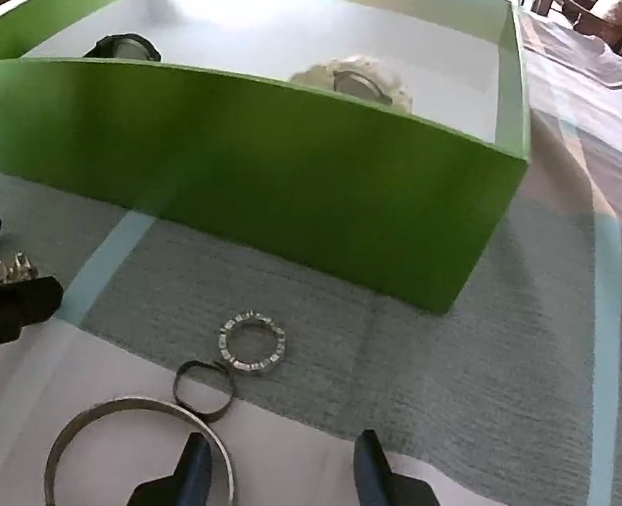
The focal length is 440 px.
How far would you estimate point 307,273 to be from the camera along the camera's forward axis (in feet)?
0.540

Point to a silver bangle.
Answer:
(126, 403)

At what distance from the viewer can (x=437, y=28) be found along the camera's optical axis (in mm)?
260

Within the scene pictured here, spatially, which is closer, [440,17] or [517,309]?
[517,309]

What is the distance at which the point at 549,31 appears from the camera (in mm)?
449

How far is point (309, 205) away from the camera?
14.1cm

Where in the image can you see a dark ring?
(204, 388)

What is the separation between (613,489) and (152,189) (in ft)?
0.689

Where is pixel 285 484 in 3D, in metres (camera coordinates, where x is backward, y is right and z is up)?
(-0.114, -0.007, -0.066)

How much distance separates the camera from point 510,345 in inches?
5.97

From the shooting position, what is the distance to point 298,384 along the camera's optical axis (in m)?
0.136

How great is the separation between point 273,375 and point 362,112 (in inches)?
3.33

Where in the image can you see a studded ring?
(252, 341)

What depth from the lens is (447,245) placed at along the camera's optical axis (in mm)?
131

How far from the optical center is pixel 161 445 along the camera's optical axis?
0.389ft

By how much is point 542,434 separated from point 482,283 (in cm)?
6.5

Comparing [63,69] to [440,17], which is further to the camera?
[440,17]

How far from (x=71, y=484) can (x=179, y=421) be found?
0.041 meters

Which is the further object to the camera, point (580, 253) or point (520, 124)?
point (580, 253)

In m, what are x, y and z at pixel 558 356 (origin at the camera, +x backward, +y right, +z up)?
(-0.150, 0.098, -0.036)
